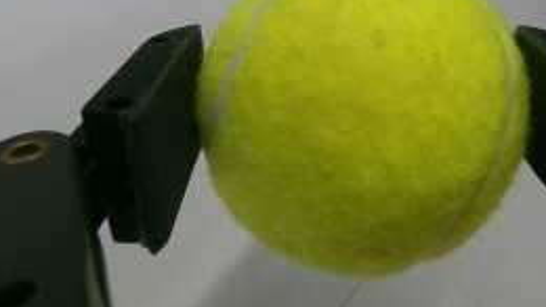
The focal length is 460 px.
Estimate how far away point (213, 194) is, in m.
0.18
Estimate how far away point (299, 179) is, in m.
0.07
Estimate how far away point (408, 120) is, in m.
0.07
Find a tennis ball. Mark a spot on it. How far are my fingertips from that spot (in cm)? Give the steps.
Where the fingertips would meet: at (347, 77), depth ≈ 10.8 cm
Tennis ball: at (362, 85), depth ≈ 7.0 cm
Forward = object depth - fingertip depth = 7.0 - 10.8 = -3.8 cm
Right of the fingertips ≈ 0.1 cm
Down from the fingertips ≈ 0.3 cm
Distance = √(forward² + right² + down²) = √((-3.8)² + 0.1² + 0.3²) = 3.8 cm
